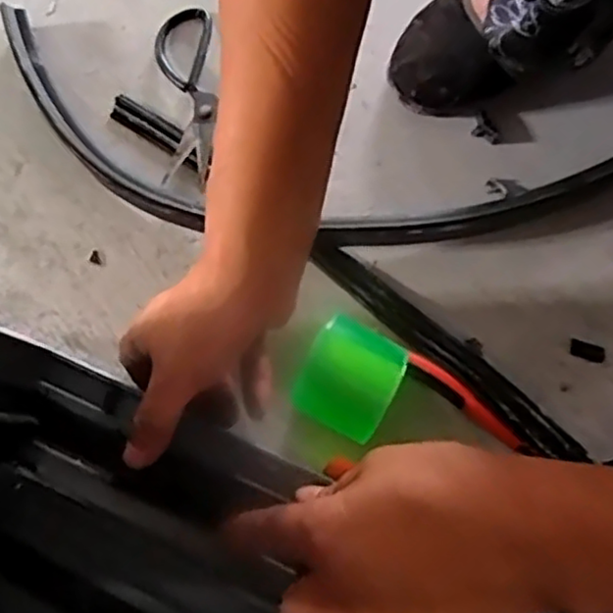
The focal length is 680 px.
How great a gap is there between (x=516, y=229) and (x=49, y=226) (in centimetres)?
33.2

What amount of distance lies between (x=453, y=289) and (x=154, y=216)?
8.38 inches

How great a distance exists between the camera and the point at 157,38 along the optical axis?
51.6 centimetres

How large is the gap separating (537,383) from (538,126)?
7.73 inches

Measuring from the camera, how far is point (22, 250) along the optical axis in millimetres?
462

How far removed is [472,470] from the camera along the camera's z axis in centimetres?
27.8

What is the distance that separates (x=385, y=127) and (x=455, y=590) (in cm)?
33.7

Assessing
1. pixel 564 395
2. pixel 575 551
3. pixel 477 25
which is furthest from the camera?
pixel 477 25

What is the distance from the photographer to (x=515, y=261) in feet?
1.56

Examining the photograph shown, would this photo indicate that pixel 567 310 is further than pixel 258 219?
Yes

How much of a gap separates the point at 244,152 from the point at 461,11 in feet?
0.92

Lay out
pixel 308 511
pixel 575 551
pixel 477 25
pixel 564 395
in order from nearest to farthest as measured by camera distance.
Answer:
pixel 575 551
pixel 308 511
pixel 564 395
pixel 477 25

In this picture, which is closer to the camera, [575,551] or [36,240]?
[575,551]

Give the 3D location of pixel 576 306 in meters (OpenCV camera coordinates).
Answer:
(0.177, -0.003, 0.468)

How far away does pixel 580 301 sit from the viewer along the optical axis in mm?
469

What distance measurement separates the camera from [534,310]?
0.47 meters

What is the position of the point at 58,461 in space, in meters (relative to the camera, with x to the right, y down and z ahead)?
(-0.140, 0.085, 0.385)

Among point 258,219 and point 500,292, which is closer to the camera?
point 258,219

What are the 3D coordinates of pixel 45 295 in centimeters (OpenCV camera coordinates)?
(-17.8, -0.8, 45.0)

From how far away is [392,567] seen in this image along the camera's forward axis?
28.3cm

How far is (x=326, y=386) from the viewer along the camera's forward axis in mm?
389

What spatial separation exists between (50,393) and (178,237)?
141mm

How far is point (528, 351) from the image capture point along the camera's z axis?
45.8 cm
